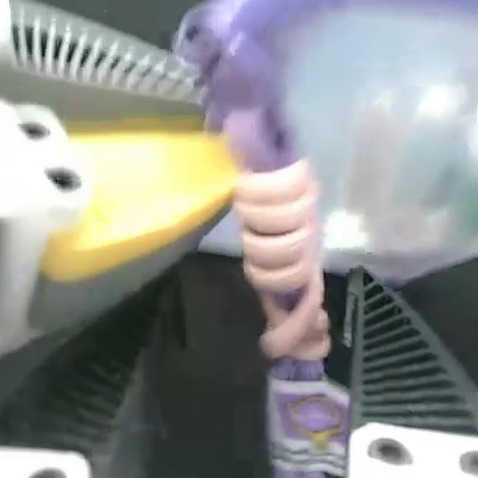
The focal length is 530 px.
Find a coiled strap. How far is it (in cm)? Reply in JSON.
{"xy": [274, 202], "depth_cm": 11.0}
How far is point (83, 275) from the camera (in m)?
0.085
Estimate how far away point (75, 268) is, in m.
0.082
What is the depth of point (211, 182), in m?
0.111
